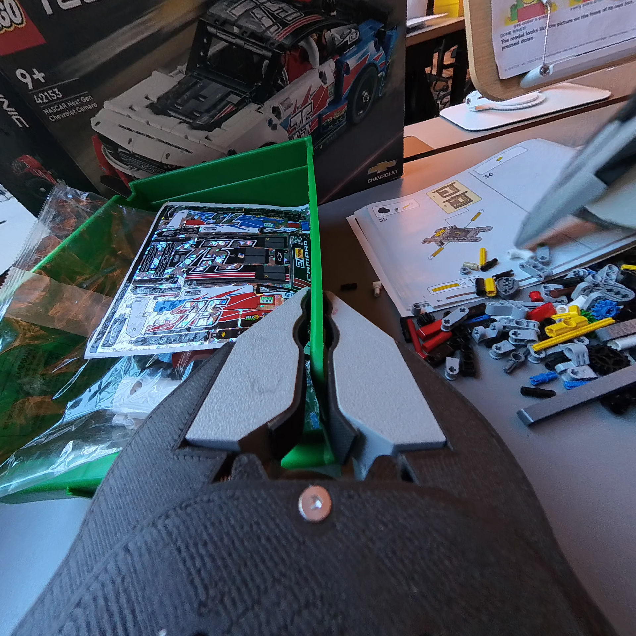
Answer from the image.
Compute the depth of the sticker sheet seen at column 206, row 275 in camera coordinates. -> Depth: 22.1 cm.
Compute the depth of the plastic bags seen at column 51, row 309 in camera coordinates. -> Depth: 18.7 cm.
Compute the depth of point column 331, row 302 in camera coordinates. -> Depth: 11.9 cm.
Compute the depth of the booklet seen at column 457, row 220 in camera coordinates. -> Depth: 29.4 cm.
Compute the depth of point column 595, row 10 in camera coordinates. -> Depth: 34.1 cm.
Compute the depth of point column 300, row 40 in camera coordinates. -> Depth: 28.5 cm.
